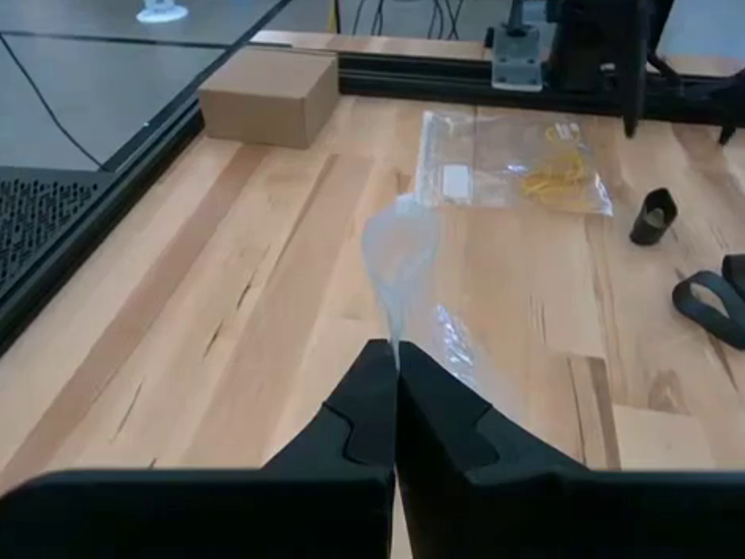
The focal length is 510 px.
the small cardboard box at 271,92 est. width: 136 mm
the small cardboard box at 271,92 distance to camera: 461 mm
